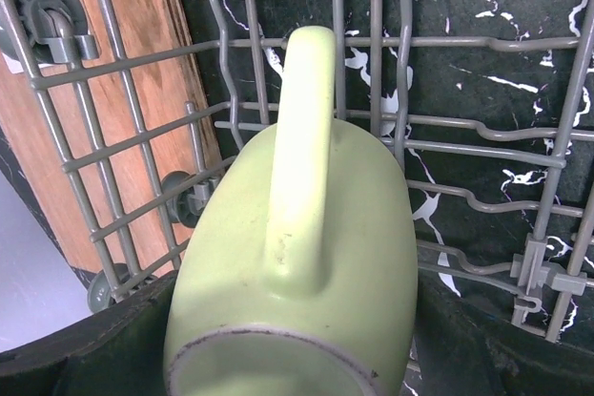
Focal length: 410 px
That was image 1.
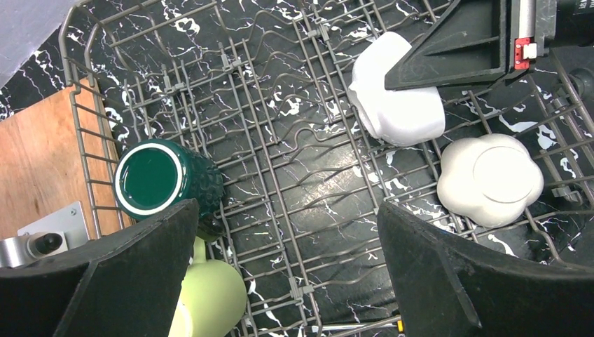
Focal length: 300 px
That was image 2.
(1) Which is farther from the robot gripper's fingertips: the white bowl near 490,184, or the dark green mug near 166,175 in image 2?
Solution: the white bowl
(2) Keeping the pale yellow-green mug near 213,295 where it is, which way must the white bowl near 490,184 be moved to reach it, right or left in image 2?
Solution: left
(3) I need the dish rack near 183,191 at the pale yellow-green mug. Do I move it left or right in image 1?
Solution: right
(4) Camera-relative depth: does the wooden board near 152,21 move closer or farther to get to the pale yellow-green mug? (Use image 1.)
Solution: closer
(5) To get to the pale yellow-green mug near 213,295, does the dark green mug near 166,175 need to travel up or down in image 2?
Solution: down
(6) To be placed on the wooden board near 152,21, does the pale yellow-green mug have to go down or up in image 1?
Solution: up
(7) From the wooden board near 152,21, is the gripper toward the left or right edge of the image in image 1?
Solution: right
